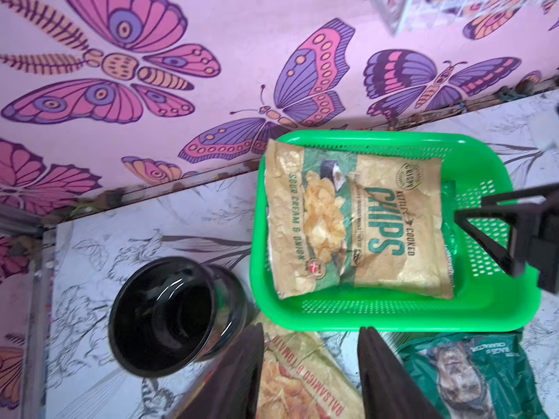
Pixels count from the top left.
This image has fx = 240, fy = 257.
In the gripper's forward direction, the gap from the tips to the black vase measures 4.7 inches.
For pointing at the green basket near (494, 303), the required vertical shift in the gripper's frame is down.
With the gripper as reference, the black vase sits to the left.
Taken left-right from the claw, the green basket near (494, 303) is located 9.8 inches right.
